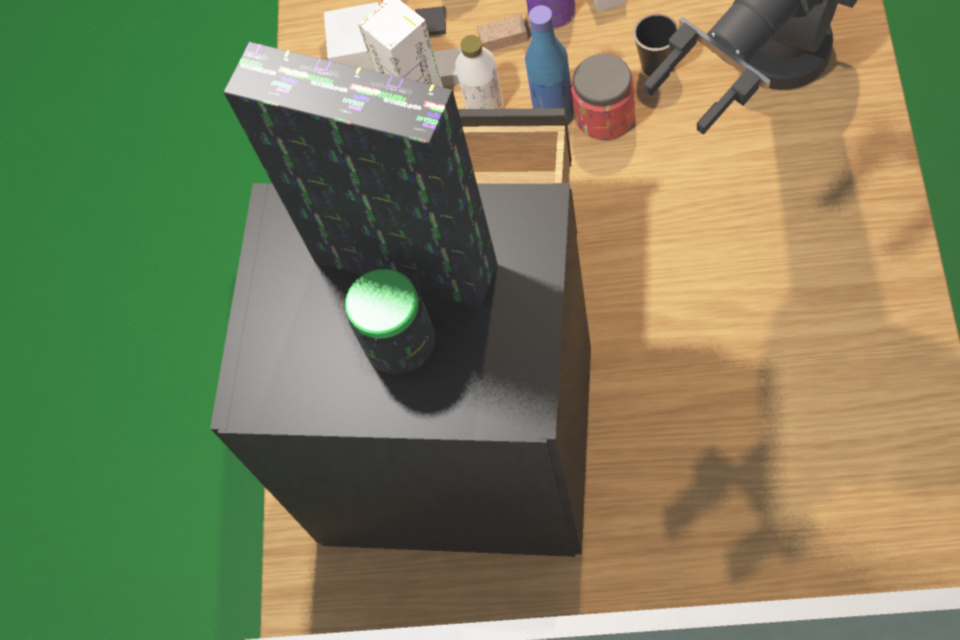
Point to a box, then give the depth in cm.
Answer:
(503, 33), 192.9 cm

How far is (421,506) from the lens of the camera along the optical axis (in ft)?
4.75

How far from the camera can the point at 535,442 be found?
1.22 meters

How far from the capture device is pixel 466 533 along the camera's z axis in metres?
1.54

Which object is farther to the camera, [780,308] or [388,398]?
[780,308]

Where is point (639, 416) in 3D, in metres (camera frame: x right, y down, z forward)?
(0.209, 0.127, 1.669)

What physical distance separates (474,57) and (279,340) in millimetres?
647

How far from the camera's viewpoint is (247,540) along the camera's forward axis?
232.3cm

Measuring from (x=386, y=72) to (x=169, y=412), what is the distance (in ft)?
3.13

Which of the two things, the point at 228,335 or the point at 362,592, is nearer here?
the point at 228,335

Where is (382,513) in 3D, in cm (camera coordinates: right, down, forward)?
(-11.4, 22.6, 148.7)

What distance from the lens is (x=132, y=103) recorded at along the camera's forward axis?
2.78 m

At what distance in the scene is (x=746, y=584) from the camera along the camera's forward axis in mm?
1560

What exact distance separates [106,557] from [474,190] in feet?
4.85

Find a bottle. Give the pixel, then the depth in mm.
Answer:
[478,75], 1797 mm

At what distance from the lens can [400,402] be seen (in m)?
1.25

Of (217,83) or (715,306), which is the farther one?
(217,83)

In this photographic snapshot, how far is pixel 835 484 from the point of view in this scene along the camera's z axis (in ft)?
5.24

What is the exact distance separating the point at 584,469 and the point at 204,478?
100.7cm
